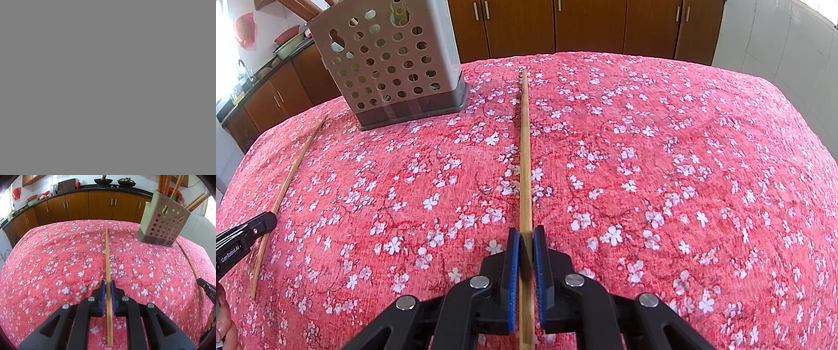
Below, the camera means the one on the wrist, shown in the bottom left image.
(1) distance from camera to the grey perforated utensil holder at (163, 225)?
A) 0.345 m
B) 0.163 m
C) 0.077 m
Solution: B) 0.163 m
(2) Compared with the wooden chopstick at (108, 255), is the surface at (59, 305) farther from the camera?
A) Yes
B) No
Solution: B) No
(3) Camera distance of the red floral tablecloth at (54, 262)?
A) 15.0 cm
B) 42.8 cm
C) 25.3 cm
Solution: A) 15.0 cm
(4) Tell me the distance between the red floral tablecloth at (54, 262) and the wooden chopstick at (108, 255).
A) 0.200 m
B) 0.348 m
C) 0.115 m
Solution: C) 0.115 m
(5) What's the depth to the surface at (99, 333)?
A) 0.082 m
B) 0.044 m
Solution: A) 0.082 m
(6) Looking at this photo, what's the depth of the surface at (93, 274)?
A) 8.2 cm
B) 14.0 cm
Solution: B) 14.0 cm
